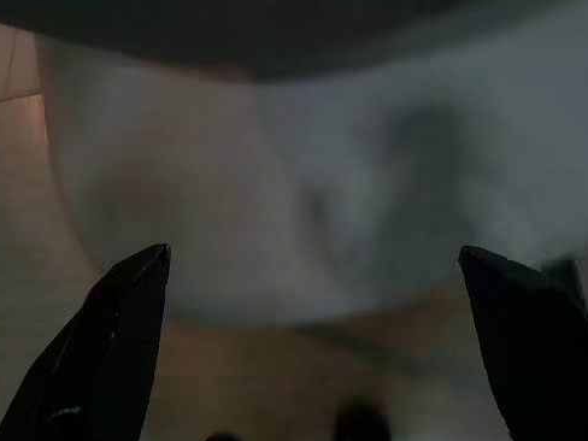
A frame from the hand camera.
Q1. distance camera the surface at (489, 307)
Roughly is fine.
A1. That's 4 inches.

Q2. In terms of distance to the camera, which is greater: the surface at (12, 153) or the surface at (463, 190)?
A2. The surface at (12, 153), I'd say.

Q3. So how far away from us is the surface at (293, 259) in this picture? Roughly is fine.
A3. Estimated at 11 inches.

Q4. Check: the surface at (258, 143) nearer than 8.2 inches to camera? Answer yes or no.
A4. no

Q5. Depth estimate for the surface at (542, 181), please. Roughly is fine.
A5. Roughly 11 inches.

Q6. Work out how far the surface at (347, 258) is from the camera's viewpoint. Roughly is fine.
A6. About 11 inches from the camera.

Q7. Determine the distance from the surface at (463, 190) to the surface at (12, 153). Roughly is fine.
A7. That's roughly 32 inches.

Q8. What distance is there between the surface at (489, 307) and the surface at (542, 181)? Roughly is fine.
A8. About 8 inches apart.

